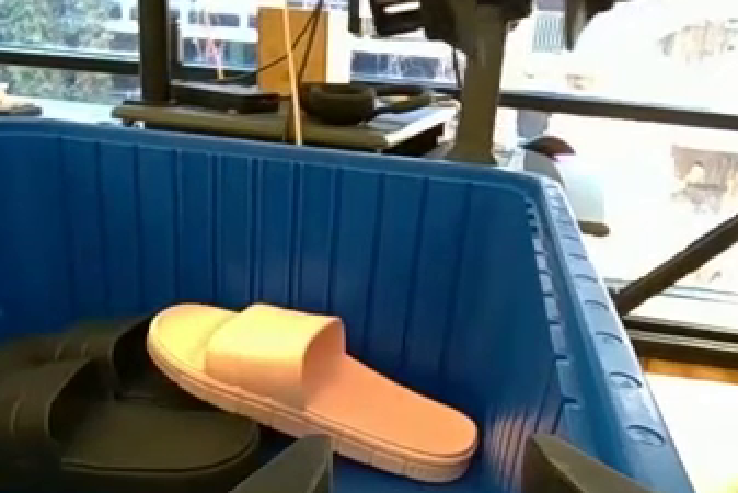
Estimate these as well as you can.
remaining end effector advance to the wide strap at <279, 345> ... 368mm
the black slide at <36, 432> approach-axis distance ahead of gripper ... 298mm
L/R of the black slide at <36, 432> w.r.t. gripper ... left
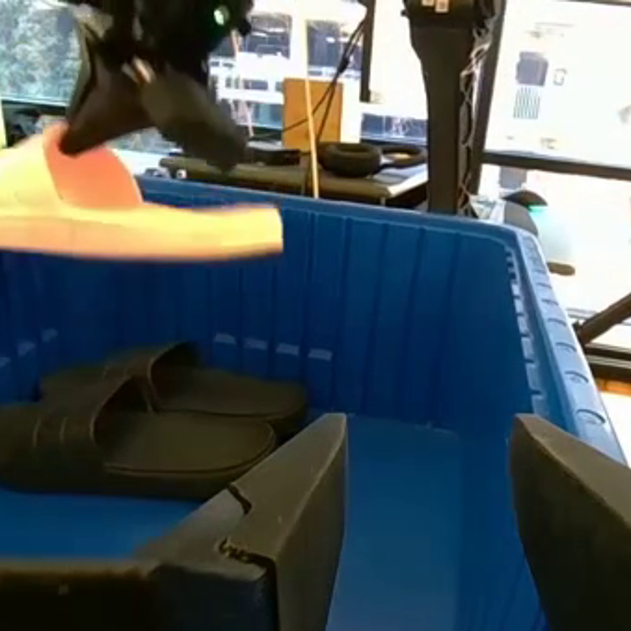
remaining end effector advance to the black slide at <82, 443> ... 286mm
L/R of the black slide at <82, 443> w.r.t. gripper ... left
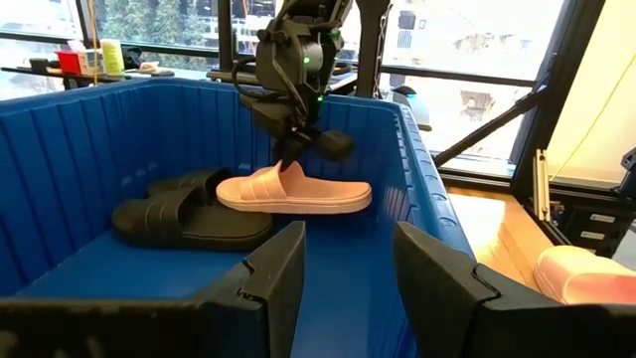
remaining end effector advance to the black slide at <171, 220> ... 297mm
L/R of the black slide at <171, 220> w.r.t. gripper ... left
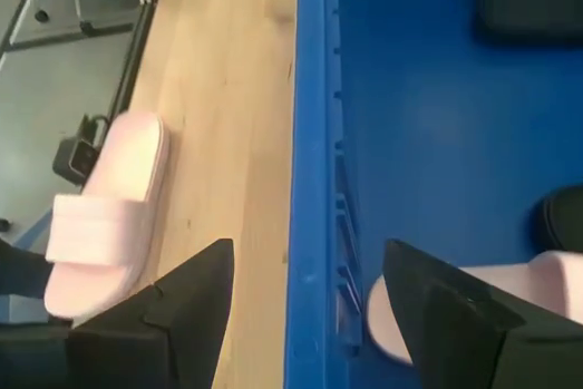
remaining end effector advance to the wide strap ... 251mm
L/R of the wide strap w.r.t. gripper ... left
